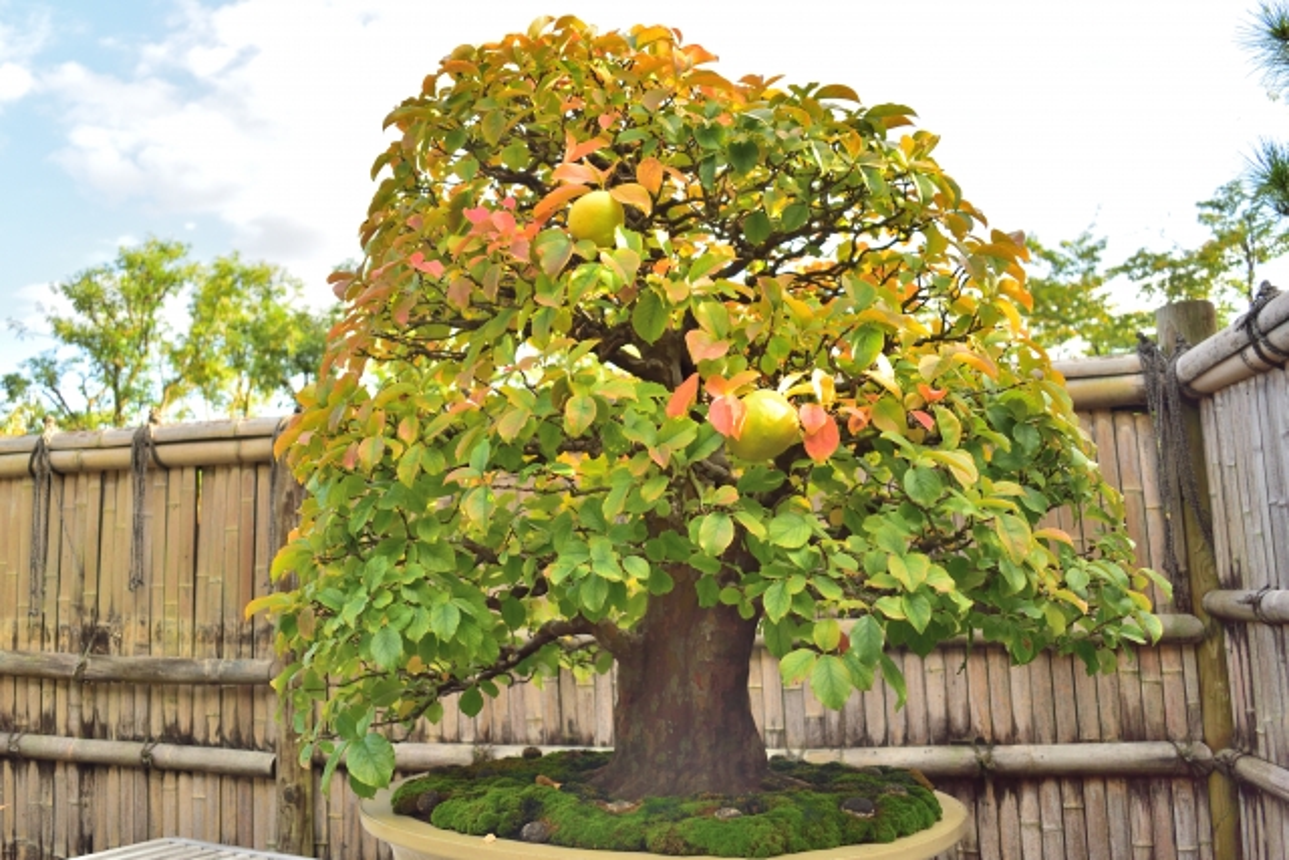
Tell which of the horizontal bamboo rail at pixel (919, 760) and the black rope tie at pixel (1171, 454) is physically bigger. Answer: the horizontal bamboo rail
